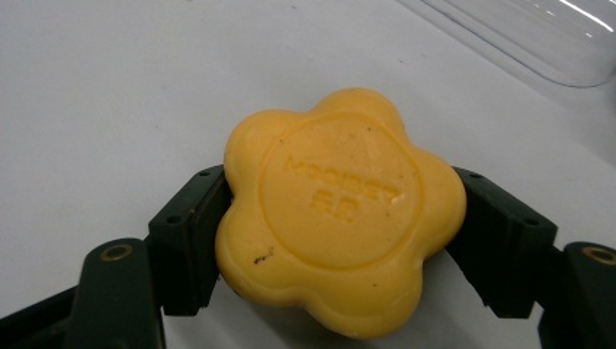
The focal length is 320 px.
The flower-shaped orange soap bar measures 5.4 cm across.
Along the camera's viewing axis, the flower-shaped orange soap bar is 6.4 cm out.
